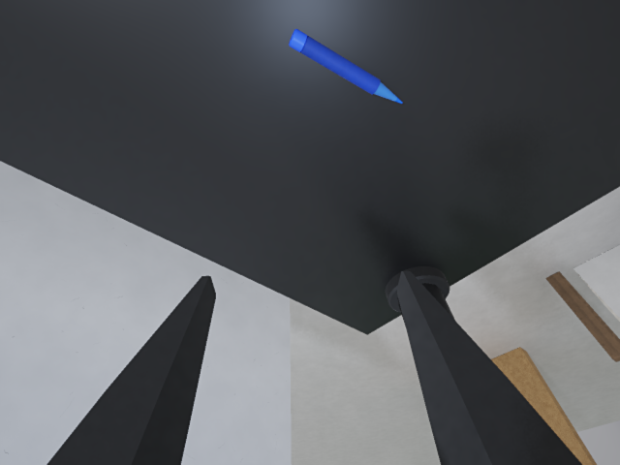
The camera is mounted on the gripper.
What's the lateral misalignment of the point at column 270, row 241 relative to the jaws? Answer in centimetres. 4.3 centimetres to the left
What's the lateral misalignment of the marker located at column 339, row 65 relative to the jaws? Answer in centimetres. 3.0 centimetres to the right
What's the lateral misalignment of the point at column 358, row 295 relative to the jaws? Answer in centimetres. 8.2 centimetres to the right
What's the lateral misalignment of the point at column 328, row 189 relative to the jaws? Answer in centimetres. 2.7 centimetres to the right
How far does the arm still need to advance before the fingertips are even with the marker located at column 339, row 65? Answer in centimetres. approximately 18.1 centimetres
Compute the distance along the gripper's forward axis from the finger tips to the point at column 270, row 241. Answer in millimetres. approximately 200 millimetres
